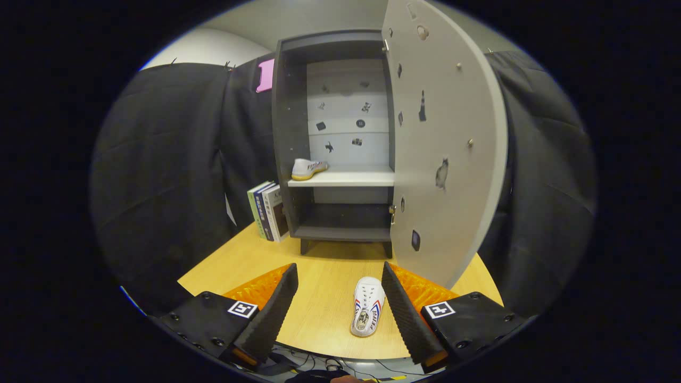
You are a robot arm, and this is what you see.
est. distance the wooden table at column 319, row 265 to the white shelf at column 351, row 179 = 34.3 centimetres
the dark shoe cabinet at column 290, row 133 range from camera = 49.3 centimetres
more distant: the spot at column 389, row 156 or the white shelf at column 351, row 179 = The spot at column 389, row 156
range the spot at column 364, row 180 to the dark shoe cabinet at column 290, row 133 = 28.7 centimetres
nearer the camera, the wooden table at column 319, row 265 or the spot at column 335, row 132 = The wooden table at column 319, row 265
